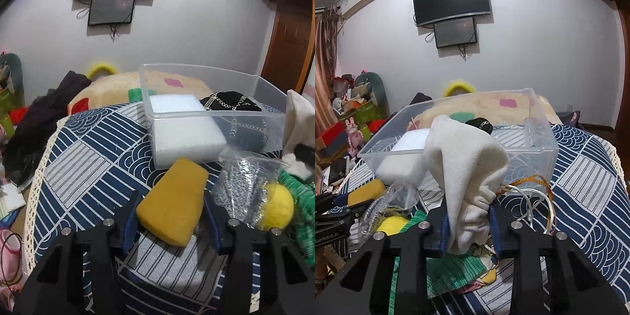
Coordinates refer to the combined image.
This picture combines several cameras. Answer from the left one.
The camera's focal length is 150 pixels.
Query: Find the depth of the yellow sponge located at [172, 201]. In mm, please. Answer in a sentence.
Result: Seen from the camera, the yellow sponge located at [172, 201] lies at a depth of 102 millimetres.
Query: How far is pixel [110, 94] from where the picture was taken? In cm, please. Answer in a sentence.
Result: Relative to the camera, pixel [110, 94] sits at a depth of 47.3 centimetres.
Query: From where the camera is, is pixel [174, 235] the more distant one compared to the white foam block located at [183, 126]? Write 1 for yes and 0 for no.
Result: 0
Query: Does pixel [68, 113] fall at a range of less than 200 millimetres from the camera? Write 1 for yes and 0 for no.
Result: 0
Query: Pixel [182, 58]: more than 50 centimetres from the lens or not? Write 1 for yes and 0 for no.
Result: 1
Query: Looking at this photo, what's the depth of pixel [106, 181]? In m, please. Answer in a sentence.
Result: The camera is separated from pixel [106, 181] by 0.150 metres.
